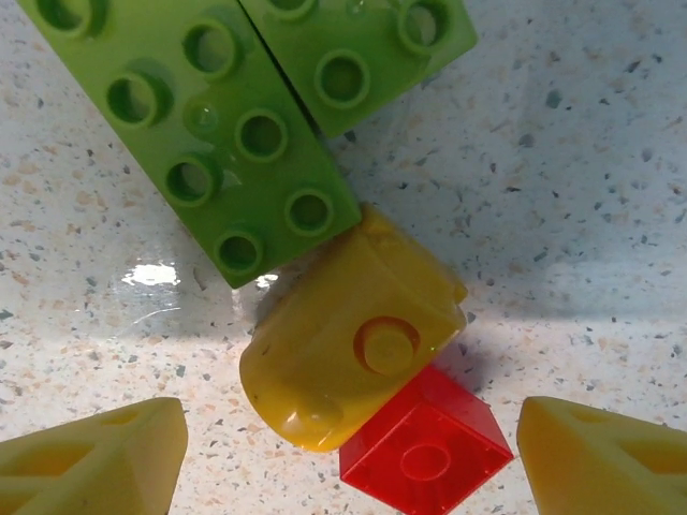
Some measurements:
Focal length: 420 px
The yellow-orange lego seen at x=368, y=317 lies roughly 0.03 meters from the fingertips.
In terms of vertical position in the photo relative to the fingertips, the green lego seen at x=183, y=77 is further up.
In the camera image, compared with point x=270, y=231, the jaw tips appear lower.
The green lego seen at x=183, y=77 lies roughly 0.08 meters from the fingertips.
